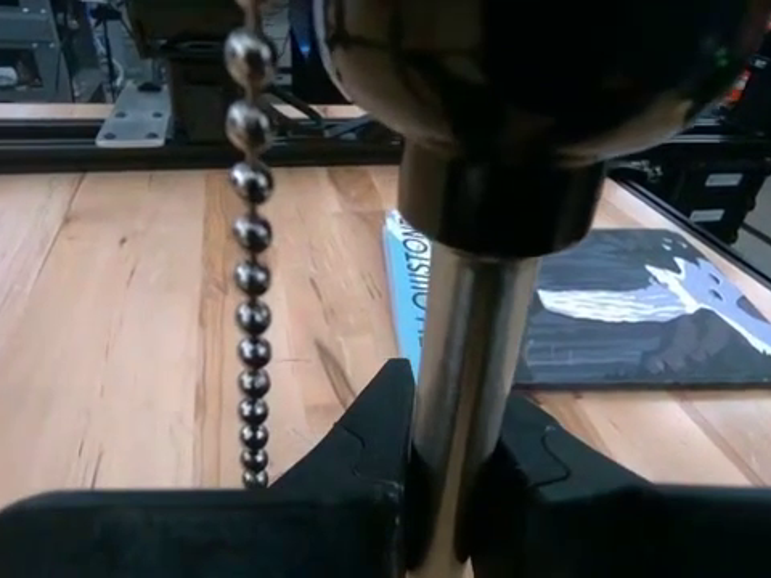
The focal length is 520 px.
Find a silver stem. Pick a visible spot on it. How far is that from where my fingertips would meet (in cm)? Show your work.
Where the fingertips would meet: pixel (438, 383), depth: about 11.0 cm
Silver stem: pixel (479, 288), depth: about 5.9 cm
Ahead = object depth - fingertip depth = 5.9 - 11.0 = -5.1 cm
Right of the fingertips: about 0.0 cm
Down from the fingertips: about -2.0 cm
Total distance = sqrt(ahead^2 + right^2 + down^2) = sqrt((-5.1)^2 + 0.0^2 + (-2.0)^2) = 5.5 cm
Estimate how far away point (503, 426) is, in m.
0.074
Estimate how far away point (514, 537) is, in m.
0.065
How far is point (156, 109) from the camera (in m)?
0.466
